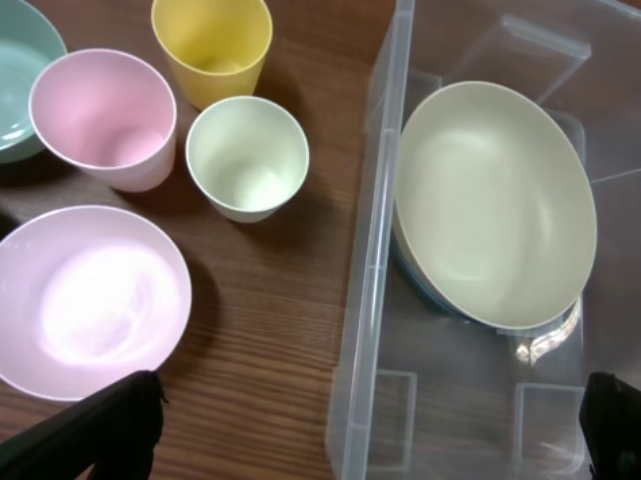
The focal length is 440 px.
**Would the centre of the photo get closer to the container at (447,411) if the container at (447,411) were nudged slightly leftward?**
Yes

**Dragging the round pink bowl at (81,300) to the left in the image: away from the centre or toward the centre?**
Away from the centre

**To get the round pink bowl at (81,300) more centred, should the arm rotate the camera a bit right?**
No

